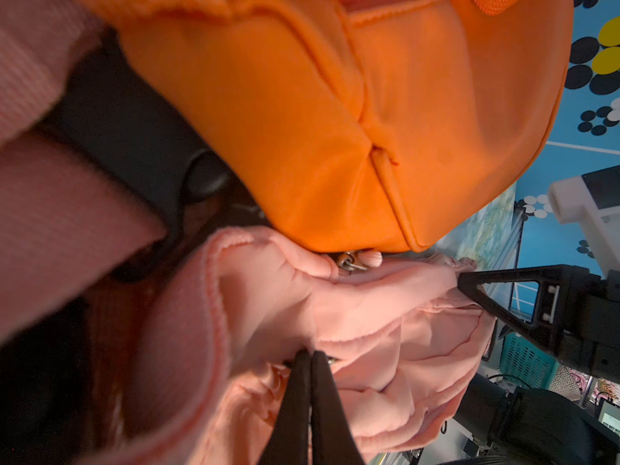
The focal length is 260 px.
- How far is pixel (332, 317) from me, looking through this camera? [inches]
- About 4.6 inches from the camera.
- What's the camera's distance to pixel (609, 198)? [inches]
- 8.0 inches or so.
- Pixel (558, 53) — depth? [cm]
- It's about 17.5 centimeters away.
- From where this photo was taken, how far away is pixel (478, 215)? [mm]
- I'd say 318 millimeters.
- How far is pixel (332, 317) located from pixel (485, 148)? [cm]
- Around 10.8 centimeters, point to point.
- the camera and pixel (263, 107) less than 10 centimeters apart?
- Yes.
